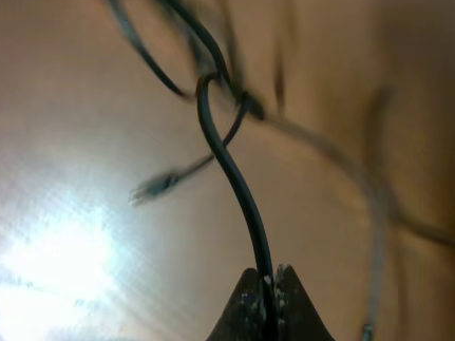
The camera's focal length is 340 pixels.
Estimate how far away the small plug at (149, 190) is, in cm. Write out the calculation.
Real span ≈ 4.3 cm
Endpoints: (130, 201), (179, 174)
Span in pixels = sqrt((179 - 130)^2 + (201 - 174)^2) = 56 px
Depth = focal length * real span / span in pixels = 340 * 4.3 / 56 = 26.1 cm
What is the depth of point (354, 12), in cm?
28.2
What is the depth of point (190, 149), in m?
0.271
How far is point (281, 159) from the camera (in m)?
0.282
